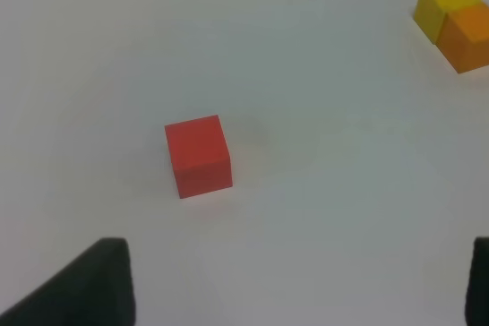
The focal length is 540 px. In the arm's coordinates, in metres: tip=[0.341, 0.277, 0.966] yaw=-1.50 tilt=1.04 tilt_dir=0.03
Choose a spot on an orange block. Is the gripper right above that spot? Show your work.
Orange block: at (474, 37)
Spot straight below the gripper: below the picture
Offset right in the picture ≈ 0.167 m
Offset up in the picture ≈ 0.276 m
Picture right, in the arm's axes = (cos(yaw), sin(yaw)) = (cos(-1.50), sin(-1.50)) = (0.071, -0.997)
Picture up, in the arm's axes = (-sin(yaw), cos(yaw)) = (0.997, 0.071)
Move = offset right × picture right + offset up × picture up = 0.167 × (0.071, -0.997) + 0.276 × (0.997, 0.071) = (0.287, -0.147) m
Target = tip + move = (0.341, 0.277) + (0.287, -0.147) = (0.628, 0.130) m
Distance to move = √(0.287² + (-0.147)²) = 0.322 m
Lined up (within 0.02 m)? 0.322 ≥ 0.02, so no
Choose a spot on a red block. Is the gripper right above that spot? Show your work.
Red block: at (197, 142)
Spot straight below the gripper: below the picture
Offset right in the picture ≈ -0.053 m
Offset up in the picture ≈ 0.168 m
Picture right, in the arm's axes = (cos(yaw), sin(yaw)) = (cos(-1.50), sin(-1.50)) = (0.071, -0.997)
Picture up, in the arm's axes = (-sin(yaw), cos(yaw)) = (0.997, 0.071)
Move = offset right × picture right + offset up × picture up = -0.053 × (0.071, -0.997) + 0.168 × (0.997, 0.071) = (0.164, 0.065) m
Target = tip + move = (0.341, 0.277) + (0.164, 0.065) = (0.505, 0.342) m
Distance to move = √(0.164² + 0.065²) = 0.176 m
Lined up (within 0.02 m)? 0.176 ≥ 0.02, so no
